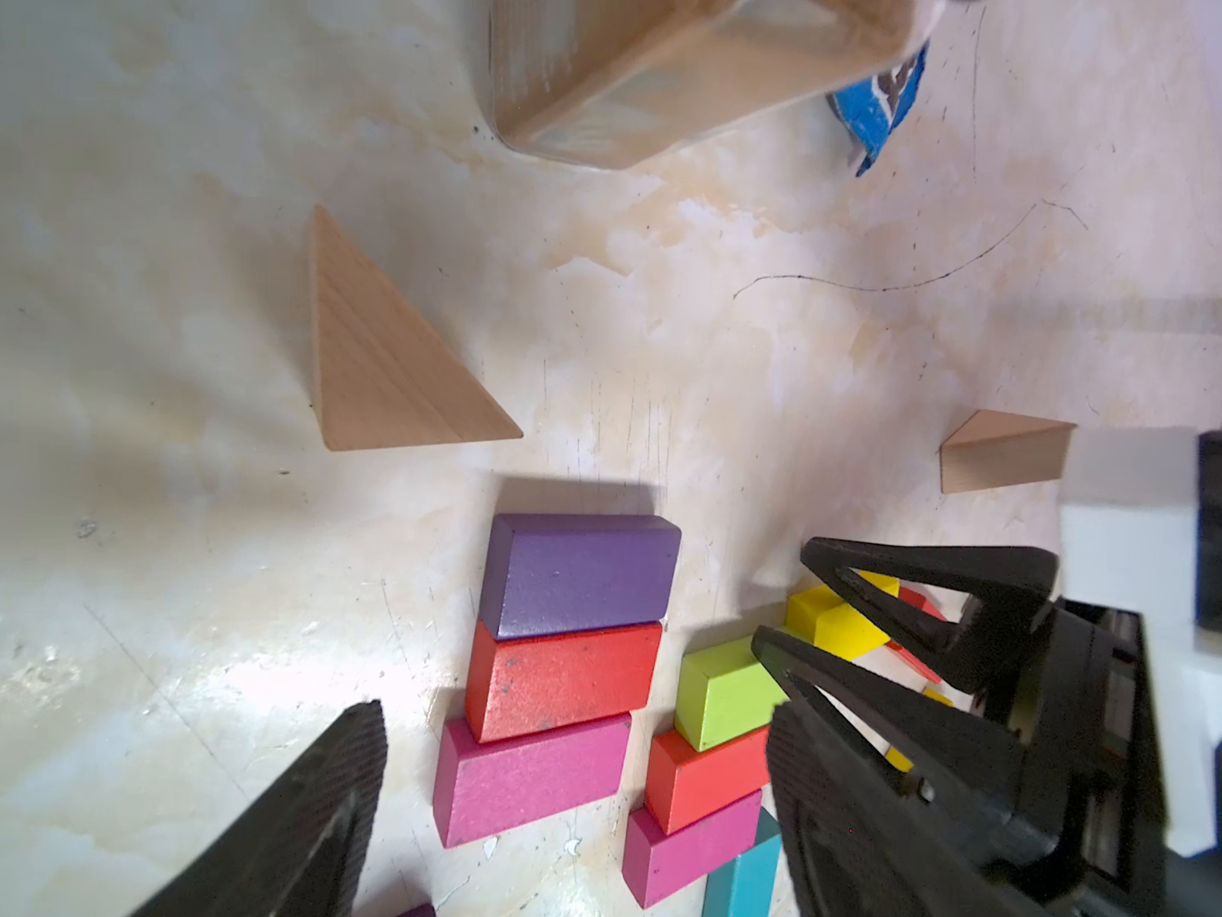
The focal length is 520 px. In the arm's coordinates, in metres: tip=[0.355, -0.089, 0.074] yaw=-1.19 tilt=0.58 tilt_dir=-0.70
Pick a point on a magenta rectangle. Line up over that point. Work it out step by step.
Magenta rectangle: at (515, 781)
Where the gripper would land: (458, 588)
Error right in the image ≈ 0.010 m
Error up in the image ≈ -0.056 m
Image right, in the arm's axes = (cos(yaw), sin(yaw)) = (cos(-1.19), sin(-1.19)) = (0.372, -0.928)
Image up, in the arm's axes = (-sin(yaw), cos(yaw)) = (0.928, 0.372)
Move = error right × image right + error up × image up = 0.010 × (0.372, -0.928) + (-0.056) × (0.928, 0.372) = (-0.048, -0.030) m
New position = tip + move = (0.355, -0.089) + (-0.048, -0.030) = (0.307, -0.119) m
Length of the move = √((-0.048)² + (-0.030)²) = 0.057 m
Already lined up (within 0.02 m)? 0.057 ≥ 0.02, so no
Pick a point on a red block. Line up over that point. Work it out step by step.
Red block: at (546, 682)
Where the gripper would land: (458, 588)
Error right in the image ≈ 0.021 m
Error up in the image ≈ -0.028 m
Image right, in the arm's axes = (cos(yaw), sin(yaw)) = (cos(-1.19), sin(-1.19)) = (0.372, -0.928)
Image up, in the arm's axes = (-sin(yaw), cos(yaw)) = (0.928, 0.372)
Move = error right × image right + error up × image up = 0.021 × (0.372, -0.928) + (-0.028) × (0.928, 0.372) = (-0.018, -0.030) m
New position = tip + move = (0.355, -0.089) + (-0.018, -0.030) = (0.337, -0.119) m
Length of the move = √((-0.018)² + (-0.030)²) = 0.035 m
Already lined up (within 0.02 m)? 0.035 ≥ 0.02, so no
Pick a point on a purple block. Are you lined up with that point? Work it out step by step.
Purple block: at (577, 572)
Where the gripper would land: (458, 588)
Error right in the image ≈ 0.031 m
Error up in the image ≈ 0.004 m
Image right, in the arm's axes = (cos(yaw), sin(yaw)) = (cos(-1.19), sin(-1.19)) = (0.372, -0.928)
Image up, in the arm's axes = (-sin(yaw), cos(yaw)) = (0.928, 0.372)
Move = error right × image right + error up × image up = 0.031 × (0.372, -0.928) + 0.004 × (0.928, 0.372) = (0.015, -0.027) m
New position = tip + move = (0.355, -0.089) + (0.015, -0.027) = (0.370, -0.116) m
Length of the move = √(0.015² + (-0.027)²) = 0.031 m
Lined up (within 0.02 m)? 0.031 ≥ 0.02, so no
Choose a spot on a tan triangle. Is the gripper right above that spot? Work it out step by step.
Tan triangle: at (397, 392)
Where the gripper would land: (458, 588)
Error right in the image ≈ -0.020 m
Error up in the image ≈ 0.058 m
Image right, in the arm's axes = (cos(yaw), sin(yaw)) = (cos(-1.19), sin(-1.19)) = (0.372, -0.928)
Image up, in the arm's axes = (-sin(yaw), cos(yaw)) = (0.928, 0.372)
Move = error right × image right + error up × image up = -0.020 × (0.372, -0.928) + 0.058 × (0.928, 0.372) = (0.046, 0.040) m
New position = tip + move = (0.355, -0.089) + (0.046, 0.040) = (0.401, -0.049) m
Length of the move = √(0.046² + 0.040²) = 0.061 m
Lined up (within 0.02 m)? 0.061 ≥ 0.02, so no
